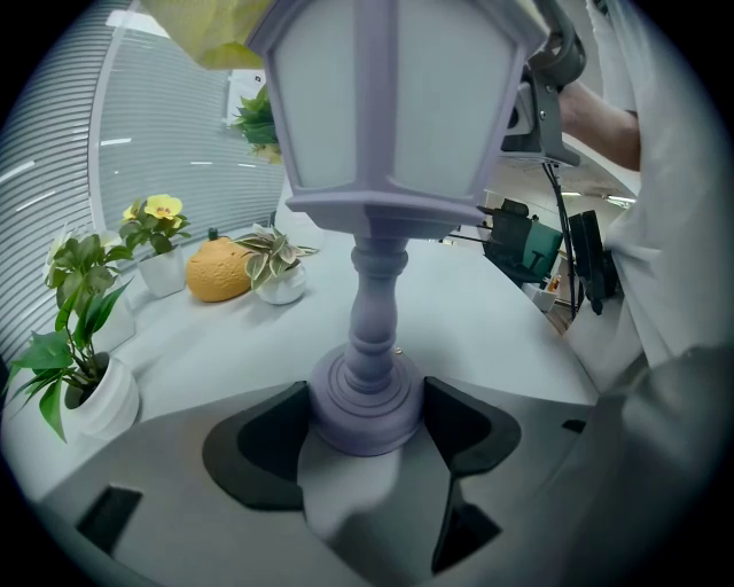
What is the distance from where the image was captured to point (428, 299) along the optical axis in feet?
0.71

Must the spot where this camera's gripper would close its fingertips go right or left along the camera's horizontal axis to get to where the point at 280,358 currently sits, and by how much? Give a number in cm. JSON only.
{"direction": "left", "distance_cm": 7.8}

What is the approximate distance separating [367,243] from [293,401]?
88 mm

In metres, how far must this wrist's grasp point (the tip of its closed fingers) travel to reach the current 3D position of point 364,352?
0.04

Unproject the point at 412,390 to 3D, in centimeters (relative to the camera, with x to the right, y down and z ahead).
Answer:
(2.9, 6.1, 9.9)

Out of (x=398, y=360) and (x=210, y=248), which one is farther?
(x=210, y=248)

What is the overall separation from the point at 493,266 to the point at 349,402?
1.487ft

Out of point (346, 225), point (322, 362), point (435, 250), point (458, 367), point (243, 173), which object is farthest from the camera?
point (243, 173)

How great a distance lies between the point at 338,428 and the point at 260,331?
11.4cm

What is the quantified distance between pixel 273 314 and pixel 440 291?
22.0cm

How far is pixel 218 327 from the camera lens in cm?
14.7

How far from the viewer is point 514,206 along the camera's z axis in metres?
1.15

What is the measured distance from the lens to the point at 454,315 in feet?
0.62

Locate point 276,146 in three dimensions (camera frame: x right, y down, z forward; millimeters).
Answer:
(-160, -265, 230)

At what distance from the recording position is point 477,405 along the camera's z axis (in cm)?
6.4

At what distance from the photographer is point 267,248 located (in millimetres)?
154

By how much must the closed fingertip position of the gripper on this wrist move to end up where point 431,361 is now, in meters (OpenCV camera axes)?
(0.045, 0.002, 0.022)

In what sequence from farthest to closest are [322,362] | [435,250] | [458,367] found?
[435,250] > [458,367] > [322,362]

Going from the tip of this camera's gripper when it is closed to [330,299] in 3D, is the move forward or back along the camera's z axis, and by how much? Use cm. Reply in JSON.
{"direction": "forward", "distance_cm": 9.4}

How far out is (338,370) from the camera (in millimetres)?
100

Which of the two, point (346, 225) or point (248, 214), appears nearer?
point (346, 225)

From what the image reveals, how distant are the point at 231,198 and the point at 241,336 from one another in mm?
862

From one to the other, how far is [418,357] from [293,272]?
0.481ft

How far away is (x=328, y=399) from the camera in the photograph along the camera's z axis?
9.2 centimetres

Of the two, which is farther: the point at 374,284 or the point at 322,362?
the point at 322,362

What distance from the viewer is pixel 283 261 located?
0.15 m

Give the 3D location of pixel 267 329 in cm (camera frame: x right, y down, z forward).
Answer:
(-9.6, 3.4, 15.2)
